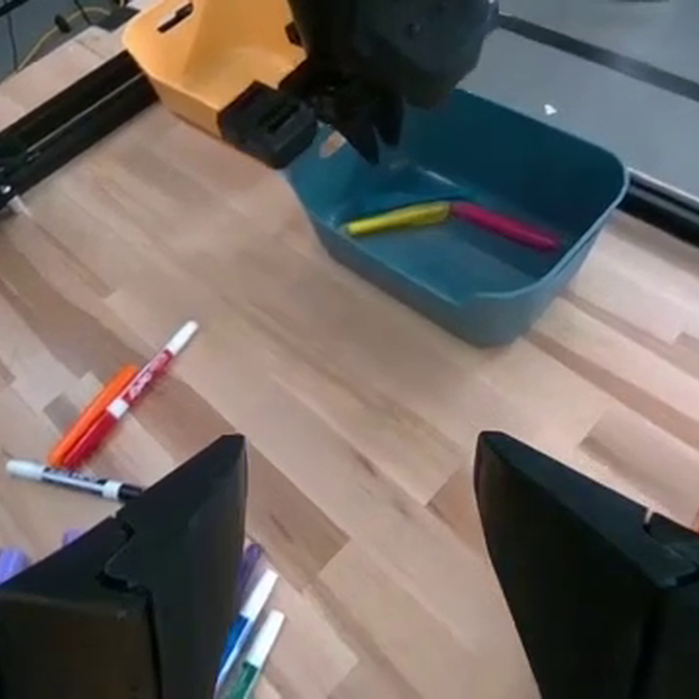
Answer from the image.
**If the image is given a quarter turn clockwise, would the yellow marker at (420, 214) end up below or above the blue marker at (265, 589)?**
below

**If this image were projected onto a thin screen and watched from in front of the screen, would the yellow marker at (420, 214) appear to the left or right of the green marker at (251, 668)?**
right

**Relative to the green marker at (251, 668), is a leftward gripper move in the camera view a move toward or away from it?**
toward

